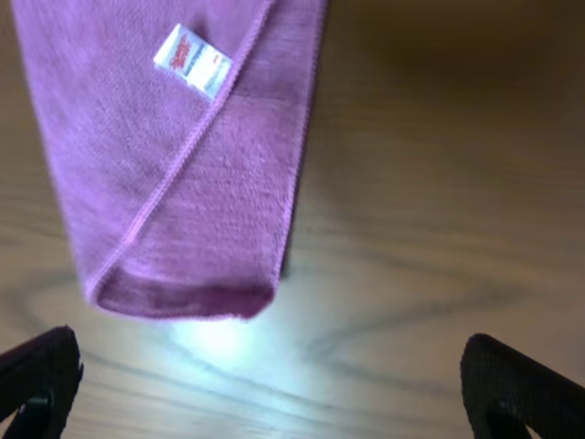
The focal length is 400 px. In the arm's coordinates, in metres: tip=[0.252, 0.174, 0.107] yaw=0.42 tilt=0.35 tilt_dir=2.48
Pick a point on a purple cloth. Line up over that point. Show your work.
Purple cloth: pixel (174, 165)
Going straight down, the gripper lands at: (305, 257)
Error right in the image ≈ -0.066 m
Error up in the image ≈ 0.048 m
Image right, in the arm's axes = (cos(yaw), sin(yaw)) = (cos(0.42), sin(0.42)) = (0.913, 0.408)
Image up, in the arm's axes = (-sin(yaw), cos(yaw)) = (-0.408, 0.913)
Move = error right × image right + error up × image up = -0.066 × (0.913, 0.408) + 0.048 × (-0.408, 0.913) = (-0.080, 0.017) m
Goal = tip + move = (0.252, 0.174) + (-0.080, 0.017) = (0.172, 0.191) m
Length of the move = √((-0.080)² + 0.017²) = 0.082 m
Lined up before moving (within 0.02 m)? 0.082 ≥ 0.02, so no
